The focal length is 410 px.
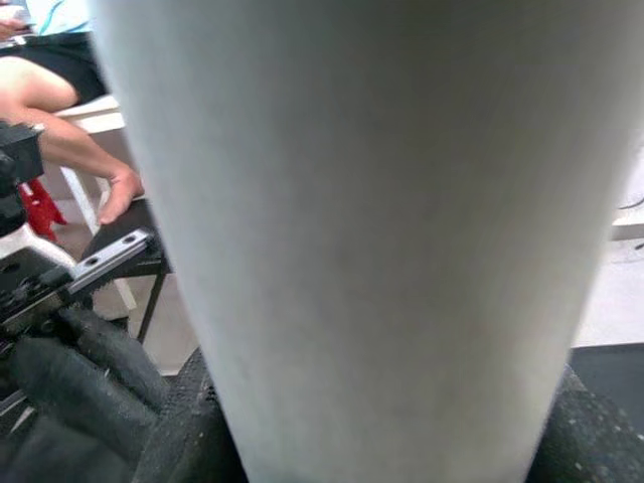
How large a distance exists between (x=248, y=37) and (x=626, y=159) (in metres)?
0.048

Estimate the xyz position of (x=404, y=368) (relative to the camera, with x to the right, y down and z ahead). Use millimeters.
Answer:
(11, 18, 57)

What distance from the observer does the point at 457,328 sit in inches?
2.12

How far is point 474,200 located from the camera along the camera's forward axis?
4.7 centimetres

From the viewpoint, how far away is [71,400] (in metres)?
0.145

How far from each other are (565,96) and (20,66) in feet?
3.738

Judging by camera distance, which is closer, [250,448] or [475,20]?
[475,20]

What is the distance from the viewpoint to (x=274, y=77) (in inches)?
1.72

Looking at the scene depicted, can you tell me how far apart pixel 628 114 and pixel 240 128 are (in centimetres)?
4.5

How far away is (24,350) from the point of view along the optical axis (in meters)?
0.160

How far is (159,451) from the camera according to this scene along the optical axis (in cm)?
6.0

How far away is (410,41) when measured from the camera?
0.136ft

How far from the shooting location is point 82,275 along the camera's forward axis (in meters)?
0.188

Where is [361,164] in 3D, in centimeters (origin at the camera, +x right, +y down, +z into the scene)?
(0.4, -0.8, 4.6)

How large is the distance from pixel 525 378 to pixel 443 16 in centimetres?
5.2

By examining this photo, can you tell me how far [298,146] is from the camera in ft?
0.152

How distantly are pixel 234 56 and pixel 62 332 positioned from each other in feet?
0.568

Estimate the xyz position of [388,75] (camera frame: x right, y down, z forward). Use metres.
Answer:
(0.007, -0.017, 0.042)

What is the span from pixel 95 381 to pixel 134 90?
0.133 metres
